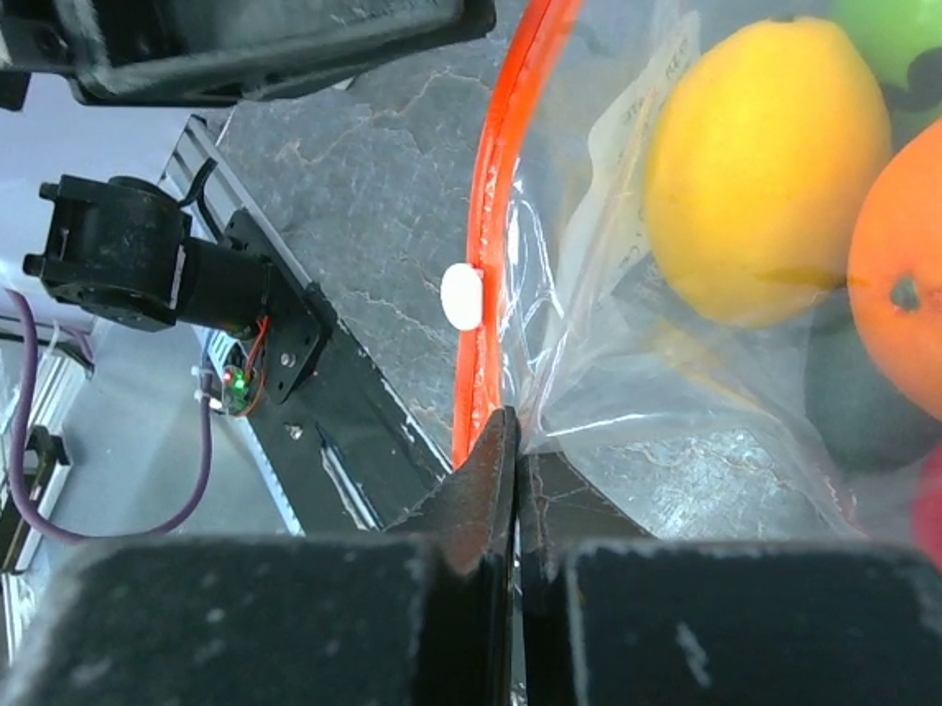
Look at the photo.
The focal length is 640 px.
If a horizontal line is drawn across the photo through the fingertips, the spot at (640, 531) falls below it.
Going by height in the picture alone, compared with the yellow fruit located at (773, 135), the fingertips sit lower.
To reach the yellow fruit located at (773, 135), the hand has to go right.
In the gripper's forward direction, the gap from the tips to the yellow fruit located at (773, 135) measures 6.1 centimeters.
